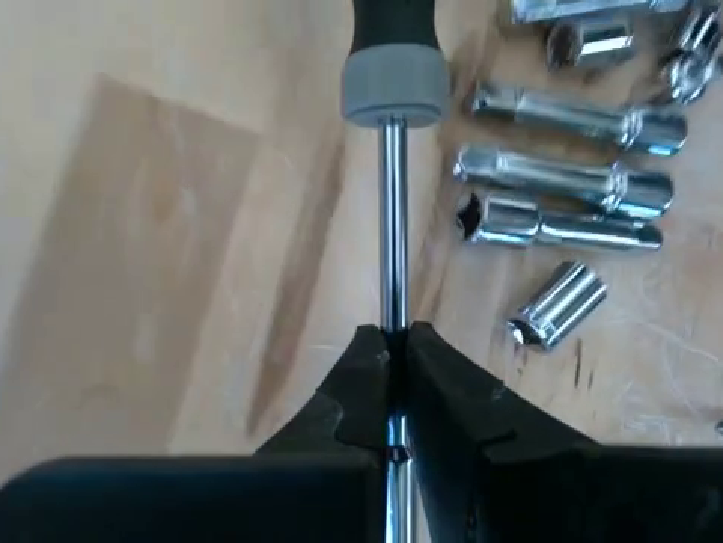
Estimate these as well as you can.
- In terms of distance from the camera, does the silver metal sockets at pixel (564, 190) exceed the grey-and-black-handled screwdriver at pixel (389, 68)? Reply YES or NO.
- YES
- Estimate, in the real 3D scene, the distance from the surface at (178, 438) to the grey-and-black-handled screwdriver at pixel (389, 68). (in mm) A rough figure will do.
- roughly 99 mm
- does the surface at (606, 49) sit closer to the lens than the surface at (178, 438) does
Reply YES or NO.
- NO
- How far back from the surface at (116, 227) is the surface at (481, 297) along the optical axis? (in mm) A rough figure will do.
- roughly 29 mm
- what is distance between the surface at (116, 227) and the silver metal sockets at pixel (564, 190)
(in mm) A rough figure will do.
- roughly 125 mm
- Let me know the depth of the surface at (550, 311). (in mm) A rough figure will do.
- roughly 139 mm
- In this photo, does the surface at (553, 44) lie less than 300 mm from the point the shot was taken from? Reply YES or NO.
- YES
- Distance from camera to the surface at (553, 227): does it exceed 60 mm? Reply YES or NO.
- YES
